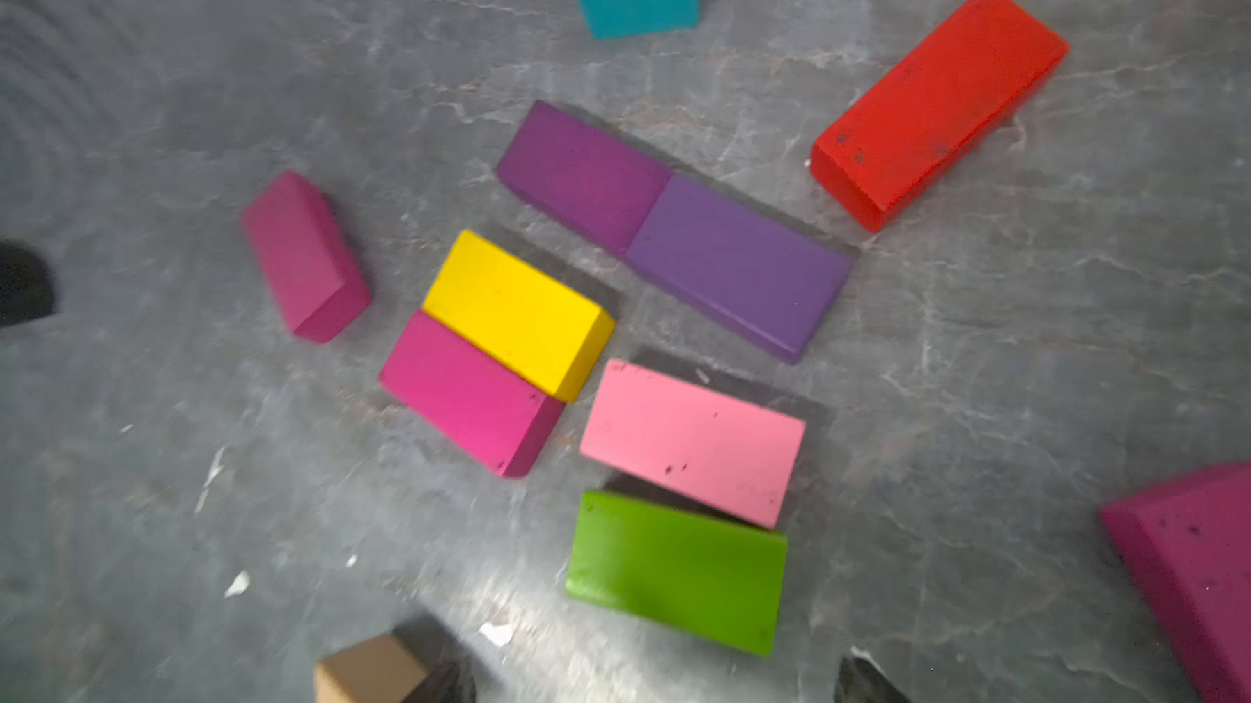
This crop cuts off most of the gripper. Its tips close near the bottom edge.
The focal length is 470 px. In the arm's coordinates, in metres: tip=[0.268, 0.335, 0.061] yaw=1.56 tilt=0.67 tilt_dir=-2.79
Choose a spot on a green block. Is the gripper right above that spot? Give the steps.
Green block: pixel (685, 569)
Spot straight below the gripper: (691, 635)
Offset right in the image ≈ -0.001 m
Offset up in the image ≈ 0.016 m
Image right, in the arm's axes = (cos(yaw), sin(yaw)) = (cos(1.56), sin(1.56)) = (0.011, 1.000)
Image up, in the arm's axes = (-sin(yaw), cos(yaw)) = (-1.000, 0.011)
Move = offset right × image right + offset up × image up = -0.001 × (0.011, 1.000) + 0.016 × (-1.000, 0.011) = (-0.016, -0.001) m
New position = tip + move = (0.268, 0.335) + (-0.016, -0.001) = (0.252, 0.334) m
Distance to move = √((-0.016)² + (-0.001)²) = 0.016 m
Lined up (within 0.02 m)? 0.016 < 0.02, so yes
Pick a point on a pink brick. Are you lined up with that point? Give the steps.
Pink brick: pixel (689, 439)
Spot straight below the gripper: (691, 635)
Offset right in the image ≈ 0.000 m
Offset up in the image ≈ 0.050 m
Image right, in the arm's axes = (cos(yaw), sin(yaw)) = (cos(1.56), sin(1.56)) = (0.011, 1.000)
Image up, in the arm's axes = (-sin(yaw), cos(yaw)) = (-1.000, 0.011)
Move = offset right × image right + offset up × image up = 0.000 × (0.011, 1.000) + 0.050 × (-1.000, 0.011) = (-0.050, 0.001) m
New position = tip + move = (0.268, 0.335) + (-0.050, 0.001) = (0.218, 0.336) m
Distance to move = √((-0.050)² + 0.001²) = 0.050 m
Lined up (within 0.02 m)? 0.050 ≥ 0.02, so no
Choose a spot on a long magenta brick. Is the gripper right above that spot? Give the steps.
Long magenta brick: pixel (304, 256)
Spot straight below the gripper: (691, 635)
Offset right in the image ≈ -0.147 m
Offset up in the image ≈ 0.118 m
Image right, in the arm's axes = (cos(yaw), sin(yaw)) = (cos(1.56), sin(1.56)) = (0.011, 1.000)
Image up, in the arm's axes = (-sin(yaw), cos(yaw)) = (-1.000, 0.011)
Move = offset right × image right + offset up × image up = -0.147 × (0.011, 1.000) + 0.118 × (-1.000, 0.011) = (-0.120, -0.146) m
New position = tip + move = (0.268, 0.335) + (-0.120, -0.146) = (0.148, 0.189) m
Distance to move = √((-0.120)² + (-0.146)²) = 0.189 m
Lined up (within 0.02 m)? 0.189 ≥ 0.02, so no
